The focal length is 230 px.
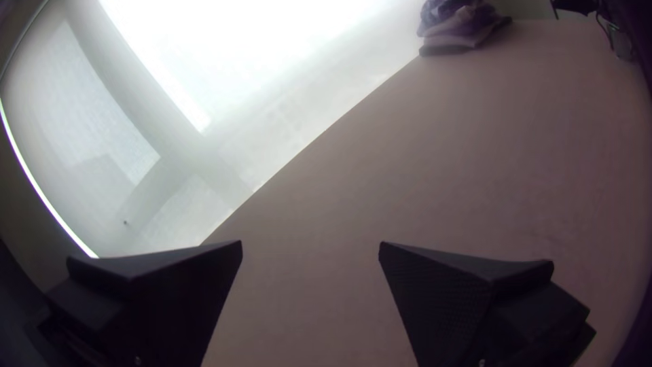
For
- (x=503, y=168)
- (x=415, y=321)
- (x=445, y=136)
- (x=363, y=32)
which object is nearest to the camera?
(x=415, y=321)

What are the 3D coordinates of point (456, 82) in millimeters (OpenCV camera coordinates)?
(259, -185, 323)

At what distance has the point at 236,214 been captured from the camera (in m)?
0.436

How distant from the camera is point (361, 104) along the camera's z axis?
49.1cm

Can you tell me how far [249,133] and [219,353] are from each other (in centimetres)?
55.8

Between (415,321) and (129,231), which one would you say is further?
(129,231)

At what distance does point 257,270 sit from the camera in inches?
10.79

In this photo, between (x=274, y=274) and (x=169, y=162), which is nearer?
(x=274, y=274)

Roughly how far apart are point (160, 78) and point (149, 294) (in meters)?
0.665

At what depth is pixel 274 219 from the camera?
1.119ft

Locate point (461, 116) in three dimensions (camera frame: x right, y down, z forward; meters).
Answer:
(0.202, -0.095, 0.254)

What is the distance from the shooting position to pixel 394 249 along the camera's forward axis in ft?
0.288

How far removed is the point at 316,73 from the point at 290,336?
675mm

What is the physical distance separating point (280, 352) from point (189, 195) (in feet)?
1.855

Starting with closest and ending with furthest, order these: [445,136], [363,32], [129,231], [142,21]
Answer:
[445,136] → [142,21] → [129,231] → [363,32]

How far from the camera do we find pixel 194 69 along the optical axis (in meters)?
0.524

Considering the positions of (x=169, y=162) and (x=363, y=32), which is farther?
(x=363, y=32)

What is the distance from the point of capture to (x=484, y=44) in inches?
14.68

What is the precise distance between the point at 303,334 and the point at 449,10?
706mm

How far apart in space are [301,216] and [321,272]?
0.104 metres

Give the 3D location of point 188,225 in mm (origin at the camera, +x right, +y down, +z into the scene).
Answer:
(-368, 116, 639)

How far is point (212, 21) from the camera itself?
0.495m

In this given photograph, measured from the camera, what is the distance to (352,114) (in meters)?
0.469
